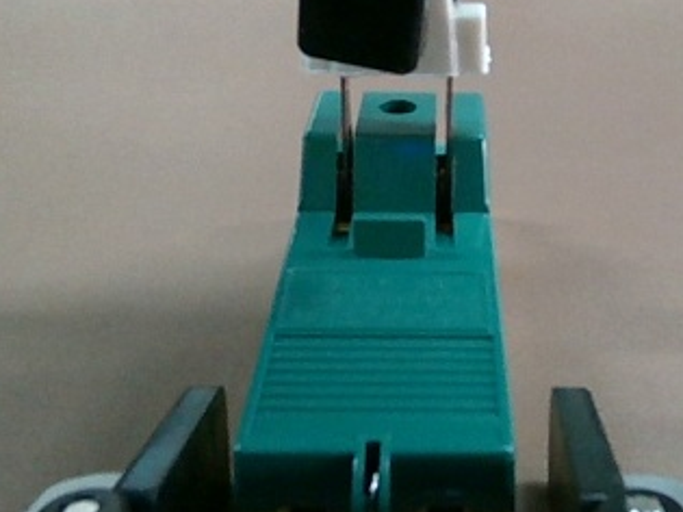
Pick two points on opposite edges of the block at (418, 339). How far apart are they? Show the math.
Physical size ≈ 4.2 cm
Edges: (263, 339), (504, 339)
Size in the image = 504 - 263 = 241 px
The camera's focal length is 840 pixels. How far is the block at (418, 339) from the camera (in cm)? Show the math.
Distance = focal length · physical size / size in the image = 840 · 4.2 / 241 = 14.6 cm
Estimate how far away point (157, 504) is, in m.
0.119
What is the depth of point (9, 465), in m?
0.160
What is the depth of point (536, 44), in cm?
39.8
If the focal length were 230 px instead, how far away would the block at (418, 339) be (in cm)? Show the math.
Distance = focal length · physical size / size in the image = 230 · 4.2 / 241 = 4.0 cm
